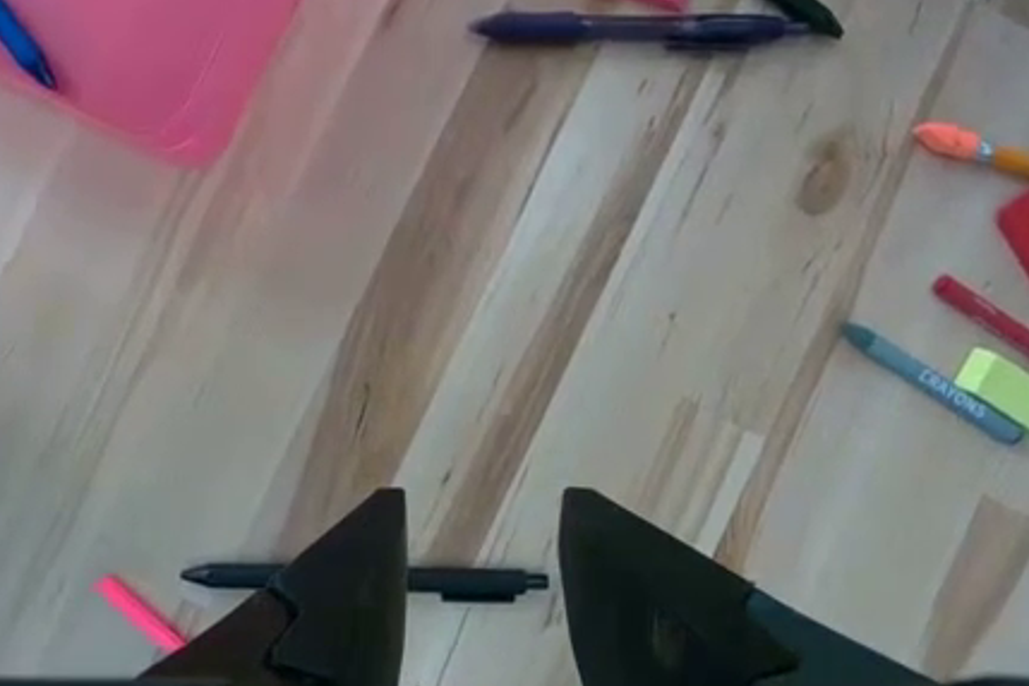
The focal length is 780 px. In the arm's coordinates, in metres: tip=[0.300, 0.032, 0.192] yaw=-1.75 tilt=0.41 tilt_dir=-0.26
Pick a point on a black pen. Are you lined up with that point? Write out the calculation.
Black pen: at (512, 27)
Spot straight below the gripper: (436, 469)
Offset right in the image ≈ 0.033 m
Offset up in the image ≈ 0.182 m
Image right, in the arm's axes = (cos(yaw), sin(yaw)) = (cos(-1.75), sin(-1.75)) = (-0.178, -0.984)
Image up, in the arm's axes = (-sin(yaw), cos(yaw)) = (0.984, -0.178)
Move = offset right × image right + offset up × image up = 0.033 × (-0.178, -0.984) + 0.182 × (0.984, -0.178) = (0.173, -0.065) m
Goal = tip + move = (0.300, 0.032) + (0.173, -0.065) = (0.473, -0.033) m
Distance to move = √(0.173² + (-0.065)²) = 0.185 m
Lined up (within 0.02 m)? 0.185 ≥ 0.02, so no
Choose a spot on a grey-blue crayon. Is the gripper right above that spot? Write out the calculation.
Grey-blue crayon: at (864, 339)
Spot straight below the gripper: (436, 469)
Offset right in the image ≈ 0.181 m
Offset up in the image ≈ 0.052 m
Image right, in the arm's axes = (cos(yaw), sin(yaw)) = (cos(-1.75), sin(-1.75)) = (-0.178, -0.984)
Image up, in the arm's axes = (-sin(yaw), cos(yaw)) = (0.984, -0.178)
Move = offset right × image right + offset up × image up = 0.181 × (-0.178, -0.984) + 0.052 × (0.984, -0.178) = (0.019, -0.187) m
Goal = tip + move = (0.300, 0.032) + (0.019, -0.187) = (0.319, -0.155) m
Distance to move = √(0.019² + (-0.187)²) = 0.188 m
Lined up (within 0.02 m)? 0.188 ≥ 0.02, so no
